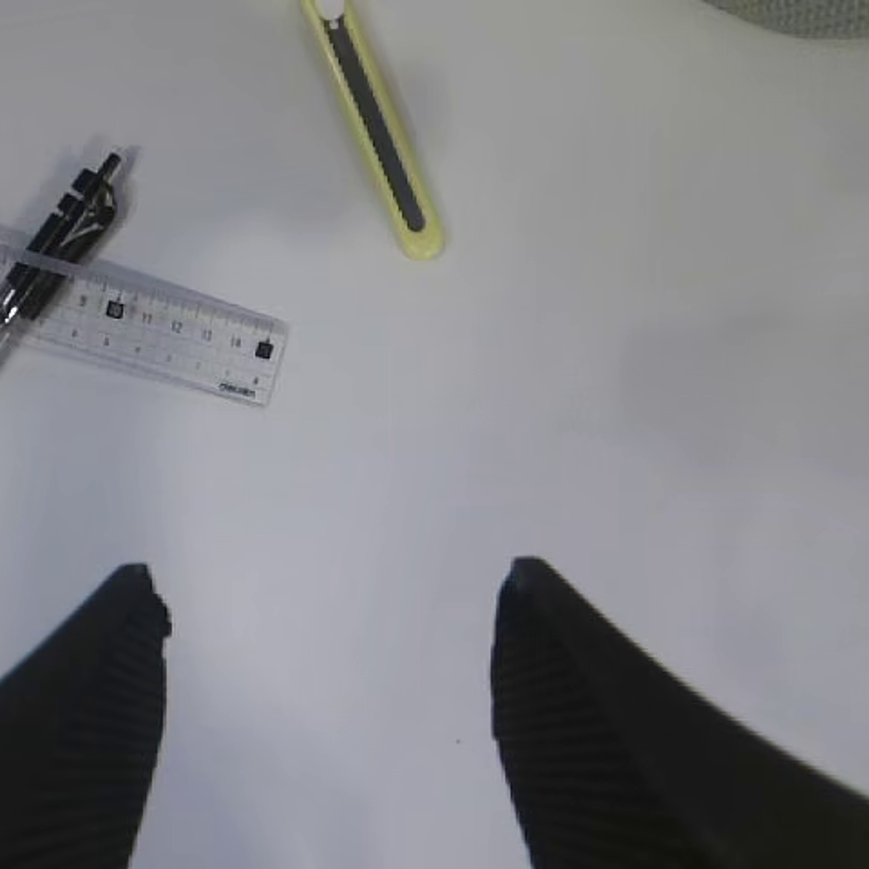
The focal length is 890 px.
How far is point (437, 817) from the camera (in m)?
0.321
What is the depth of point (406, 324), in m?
0.303
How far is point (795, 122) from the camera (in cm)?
31.5
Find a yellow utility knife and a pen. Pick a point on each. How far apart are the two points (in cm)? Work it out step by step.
Yellow utility knife: pixel (368, 104), depth ≈ 28.8 cm
Pen: pixel (82, 218), depth ≈ 27.7 cm
Gap across the image ≈ 9.7 cm
Depth gap = 28.8 − 27.7 = 1.1 cm
Straight-line distance = √(gap across the image² + depth gap²) = √(9.7² + 1.1²) = 9.8 cm
